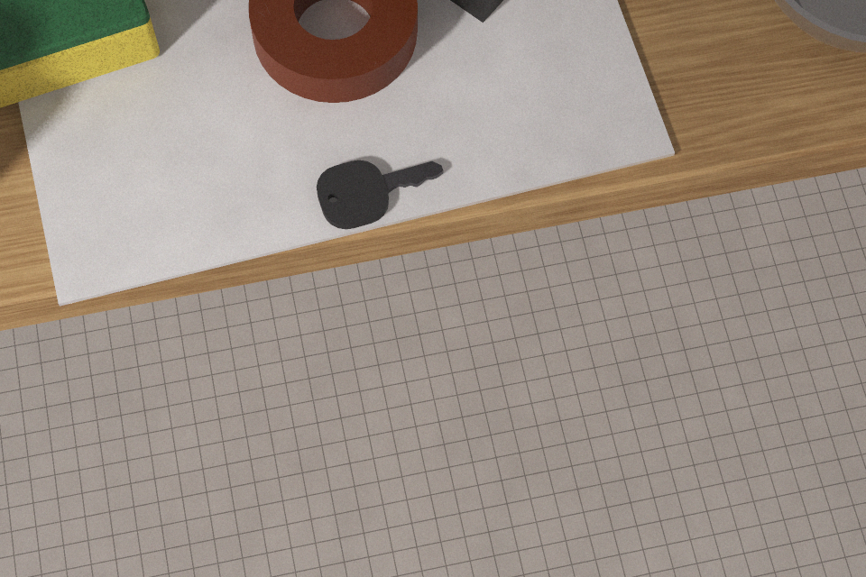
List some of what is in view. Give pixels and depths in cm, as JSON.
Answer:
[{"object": "key", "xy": [365, 190], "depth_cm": 59.4}]

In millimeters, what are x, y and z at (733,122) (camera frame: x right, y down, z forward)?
(123, -68, 615)

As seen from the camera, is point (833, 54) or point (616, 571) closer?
point (833, 54)

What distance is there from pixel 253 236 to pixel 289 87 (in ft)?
0.217

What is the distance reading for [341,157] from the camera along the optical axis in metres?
0.604

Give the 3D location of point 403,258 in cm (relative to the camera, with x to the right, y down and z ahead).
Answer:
(-2.8, -2.9, 141.7)

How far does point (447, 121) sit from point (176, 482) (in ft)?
2.611

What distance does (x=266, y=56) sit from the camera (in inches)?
23.72

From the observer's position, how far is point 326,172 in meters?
0.597

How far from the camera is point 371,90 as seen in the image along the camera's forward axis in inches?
24.05

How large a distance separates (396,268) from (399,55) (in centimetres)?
81.4

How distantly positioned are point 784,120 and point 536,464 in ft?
2.507

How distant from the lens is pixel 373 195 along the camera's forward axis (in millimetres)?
593

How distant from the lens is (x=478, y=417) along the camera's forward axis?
4.459ft

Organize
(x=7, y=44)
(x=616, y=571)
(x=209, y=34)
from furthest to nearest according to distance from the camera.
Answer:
(x=616, y=571) → (x=209, y=34) → (x=7, y=44)

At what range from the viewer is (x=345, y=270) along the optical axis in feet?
4.632

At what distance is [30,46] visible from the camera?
0.583 m
